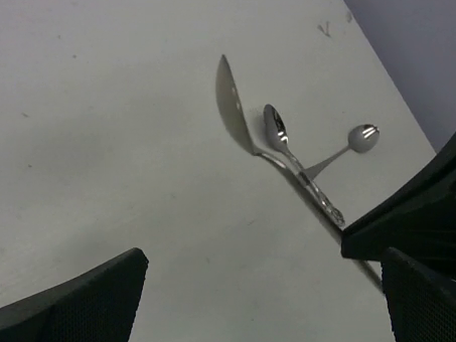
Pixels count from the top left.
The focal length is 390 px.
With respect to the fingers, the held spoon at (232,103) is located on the left.
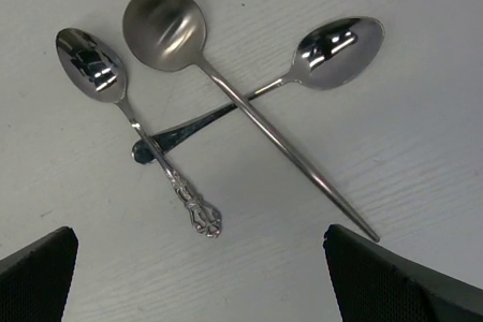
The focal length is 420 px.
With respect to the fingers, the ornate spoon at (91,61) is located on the left.
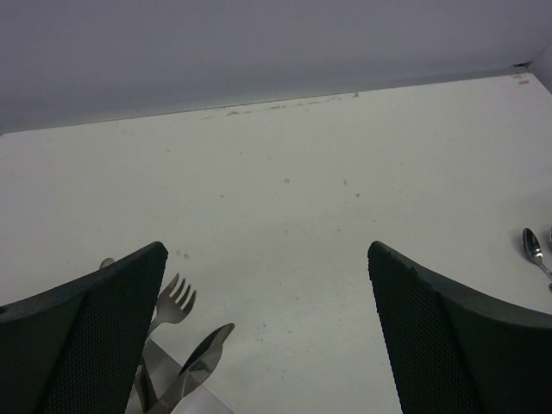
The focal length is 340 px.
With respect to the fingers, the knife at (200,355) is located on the left.
